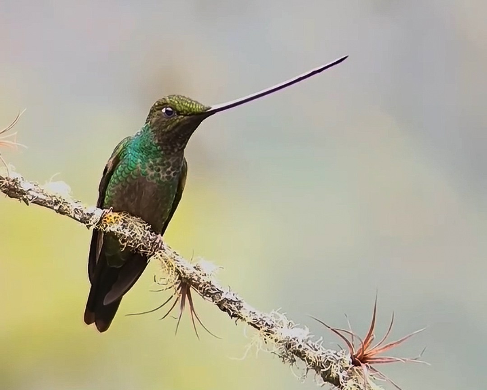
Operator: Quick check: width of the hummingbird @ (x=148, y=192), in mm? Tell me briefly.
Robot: roughly 47 mm
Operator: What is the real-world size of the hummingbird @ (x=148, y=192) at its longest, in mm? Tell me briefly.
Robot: About 215 mm.
